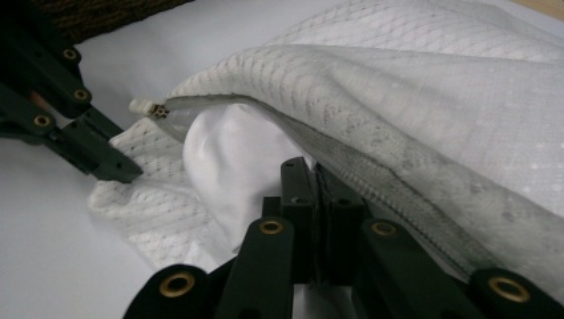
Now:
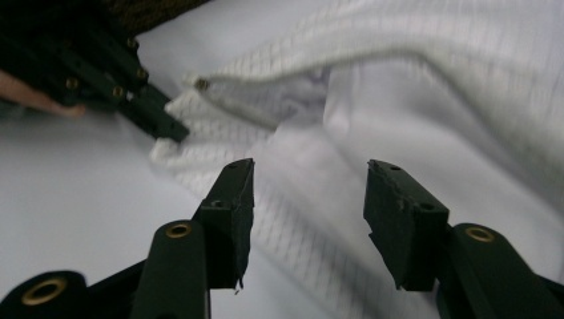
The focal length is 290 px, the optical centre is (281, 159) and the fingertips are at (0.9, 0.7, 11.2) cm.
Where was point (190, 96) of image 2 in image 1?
[145, 126]
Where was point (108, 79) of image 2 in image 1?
[36, 100]
